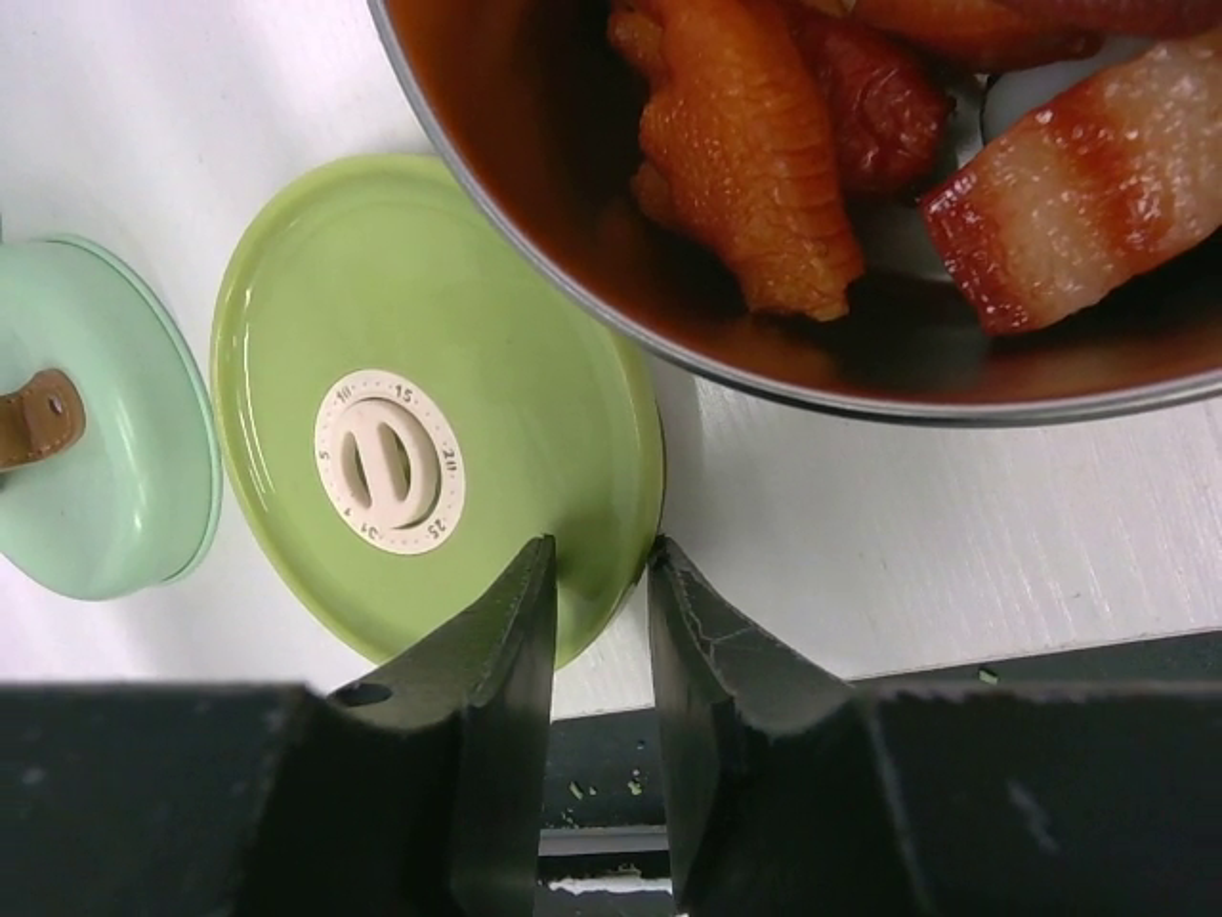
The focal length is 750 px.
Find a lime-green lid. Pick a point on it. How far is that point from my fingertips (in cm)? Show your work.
Where the fingertips would meet: at (601, 545), depth: about 14.9 cm
Lime-green lid: at (426, 411), depth: about 15.9 cm
Forward = object depth - fingertip depth = 15.9 - 14.9 = 1.0 cm
Right of the fingertips: about -3.7 cm
Down from the fingertips: about -2.7 cm
Distance = sqrt(forward^2 + right^2 + down^2) = sqrt(1.0^2 + (-3.7)^2 + (-2.7)^2) = 4.7 cm
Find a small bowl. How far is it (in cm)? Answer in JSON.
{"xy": [520, 90], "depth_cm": 8.9}
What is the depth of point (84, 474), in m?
0.200
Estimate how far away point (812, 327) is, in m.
0.086
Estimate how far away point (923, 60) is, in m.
0.091
